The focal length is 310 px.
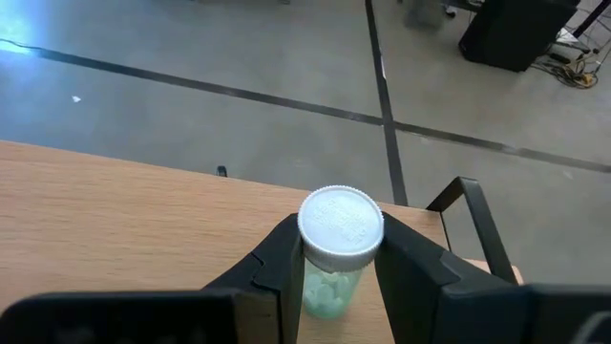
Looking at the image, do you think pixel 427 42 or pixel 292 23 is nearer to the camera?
pixel 292 23

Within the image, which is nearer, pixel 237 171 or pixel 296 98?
pixel 237 171

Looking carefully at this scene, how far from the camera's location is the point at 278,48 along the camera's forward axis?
6.983 feet

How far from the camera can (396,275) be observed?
79 mm

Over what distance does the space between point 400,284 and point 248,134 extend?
1551 mm

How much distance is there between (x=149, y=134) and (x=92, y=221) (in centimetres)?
145.1

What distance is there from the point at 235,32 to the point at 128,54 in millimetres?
711

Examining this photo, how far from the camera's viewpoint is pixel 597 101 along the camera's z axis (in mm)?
2793

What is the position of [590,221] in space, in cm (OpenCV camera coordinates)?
(161.1, 28.3, 177.6)

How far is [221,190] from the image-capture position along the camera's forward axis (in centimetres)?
17.4

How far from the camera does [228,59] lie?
1.920 m

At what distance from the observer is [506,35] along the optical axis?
2.478 m

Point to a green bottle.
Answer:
(341, 229)

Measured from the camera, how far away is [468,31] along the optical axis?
2733 millimetres

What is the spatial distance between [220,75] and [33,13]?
44.09 inches

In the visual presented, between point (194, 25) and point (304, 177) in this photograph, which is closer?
point (304, 177)

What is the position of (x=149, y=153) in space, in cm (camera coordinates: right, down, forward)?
(-72.3, -8.4, 136.6)

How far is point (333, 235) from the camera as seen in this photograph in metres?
0.090
